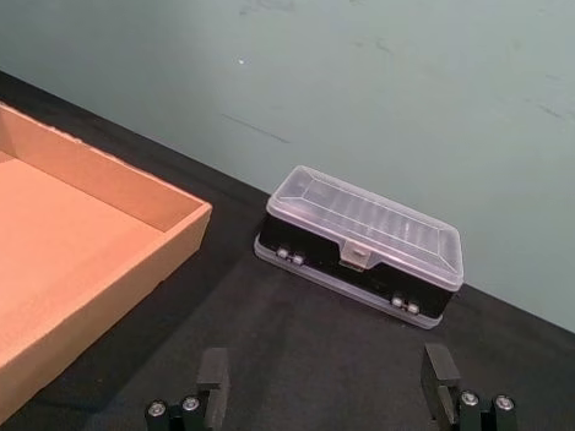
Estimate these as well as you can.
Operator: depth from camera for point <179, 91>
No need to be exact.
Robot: Approx. 770 mm
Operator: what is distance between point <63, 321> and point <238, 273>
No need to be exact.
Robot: Approx. 152 mm
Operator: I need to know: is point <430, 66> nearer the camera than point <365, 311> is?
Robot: No
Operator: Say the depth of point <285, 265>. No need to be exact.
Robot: Approx. 371 mm
